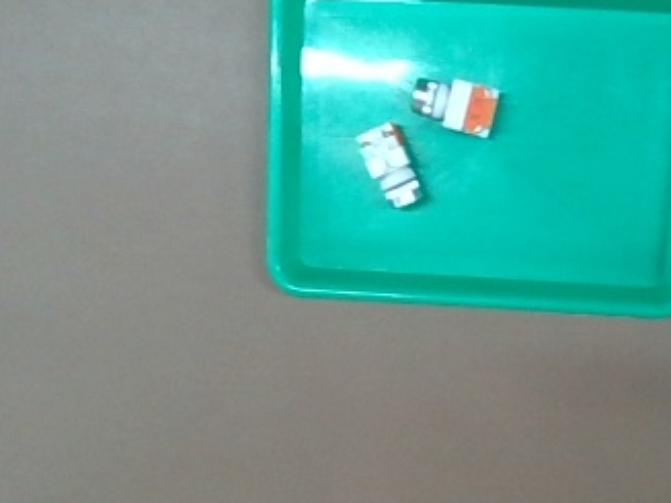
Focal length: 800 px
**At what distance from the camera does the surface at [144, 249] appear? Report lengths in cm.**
68.3cm.

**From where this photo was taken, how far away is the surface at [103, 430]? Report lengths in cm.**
71.2cm.

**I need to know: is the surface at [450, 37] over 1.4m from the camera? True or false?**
False.

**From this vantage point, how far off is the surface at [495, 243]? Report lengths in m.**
0.630m.

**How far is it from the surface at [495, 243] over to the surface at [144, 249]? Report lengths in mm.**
287mm.

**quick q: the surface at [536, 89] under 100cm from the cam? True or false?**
True.

